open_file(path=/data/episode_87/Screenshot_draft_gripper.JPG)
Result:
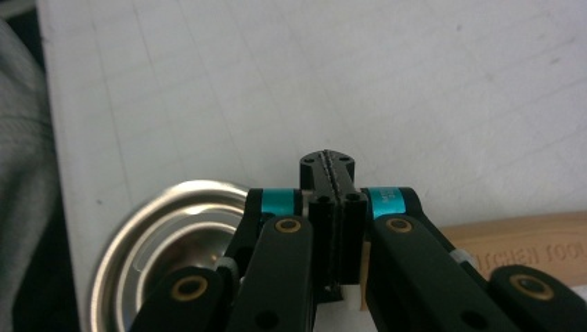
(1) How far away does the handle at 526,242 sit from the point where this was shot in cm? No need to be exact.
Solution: 9
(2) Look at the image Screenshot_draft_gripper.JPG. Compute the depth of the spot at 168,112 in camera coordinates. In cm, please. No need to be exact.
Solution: 14
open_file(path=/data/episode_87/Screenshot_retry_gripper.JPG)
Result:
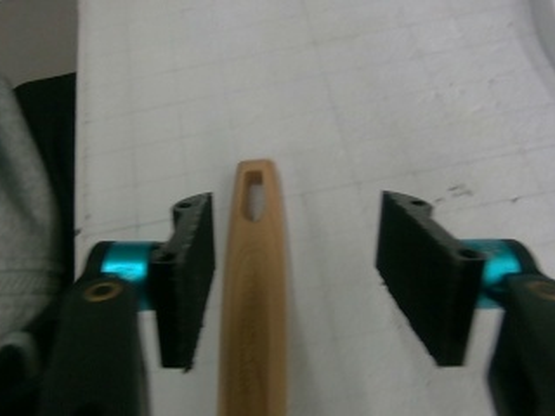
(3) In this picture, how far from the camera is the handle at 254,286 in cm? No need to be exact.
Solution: 14
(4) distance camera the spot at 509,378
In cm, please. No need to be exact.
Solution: 6
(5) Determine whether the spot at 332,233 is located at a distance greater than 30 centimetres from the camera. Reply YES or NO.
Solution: NO
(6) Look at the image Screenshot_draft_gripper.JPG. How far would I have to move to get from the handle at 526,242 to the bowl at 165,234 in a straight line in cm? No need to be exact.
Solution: 11
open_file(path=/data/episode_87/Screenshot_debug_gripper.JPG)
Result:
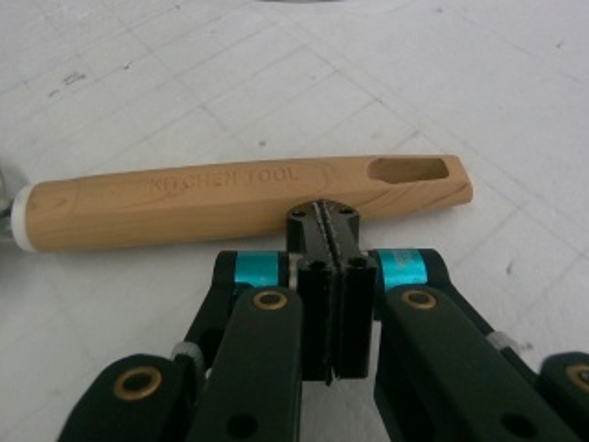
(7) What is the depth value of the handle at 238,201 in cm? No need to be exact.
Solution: 10
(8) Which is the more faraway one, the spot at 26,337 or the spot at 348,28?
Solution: spot at 348,28
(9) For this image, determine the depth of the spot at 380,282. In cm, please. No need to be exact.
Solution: 8
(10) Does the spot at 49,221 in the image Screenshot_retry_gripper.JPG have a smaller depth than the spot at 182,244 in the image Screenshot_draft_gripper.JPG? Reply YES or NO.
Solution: NO
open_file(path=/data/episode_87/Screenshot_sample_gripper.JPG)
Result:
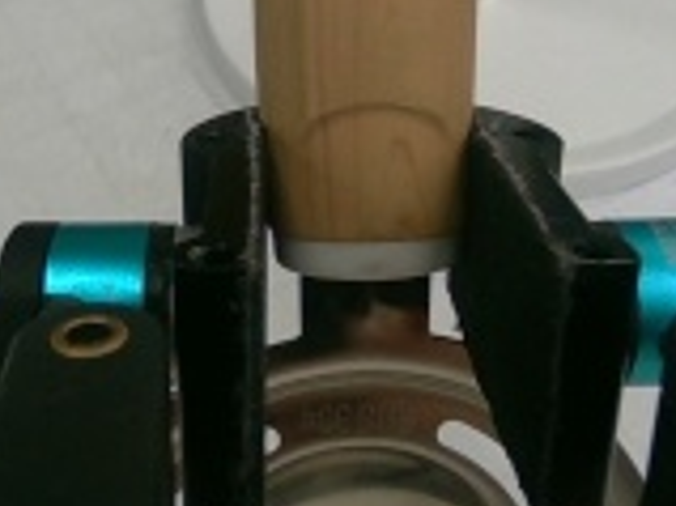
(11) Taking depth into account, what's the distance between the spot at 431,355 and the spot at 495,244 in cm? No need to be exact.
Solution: 2
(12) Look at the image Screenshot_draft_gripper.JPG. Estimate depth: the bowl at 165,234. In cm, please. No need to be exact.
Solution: 10
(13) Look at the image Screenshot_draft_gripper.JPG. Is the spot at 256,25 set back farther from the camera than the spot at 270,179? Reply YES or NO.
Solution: YES
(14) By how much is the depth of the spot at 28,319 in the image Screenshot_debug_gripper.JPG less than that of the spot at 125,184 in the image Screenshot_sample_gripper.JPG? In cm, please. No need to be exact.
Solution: 19
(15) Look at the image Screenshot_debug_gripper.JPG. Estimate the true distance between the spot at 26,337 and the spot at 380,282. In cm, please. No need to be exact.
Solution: 9
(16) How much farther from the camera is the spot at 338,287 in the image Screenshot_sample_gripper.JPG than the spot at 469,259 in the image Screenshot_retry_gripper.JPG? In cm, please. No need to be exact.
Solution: 4
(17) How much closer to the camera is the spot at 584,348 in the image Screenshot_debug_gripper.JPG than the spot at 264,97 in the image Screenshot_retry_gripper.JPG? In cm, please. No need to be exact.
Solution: 8
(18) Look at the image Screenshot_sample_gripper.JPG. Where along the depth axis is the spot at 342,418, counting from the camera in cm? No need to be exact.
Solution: 11
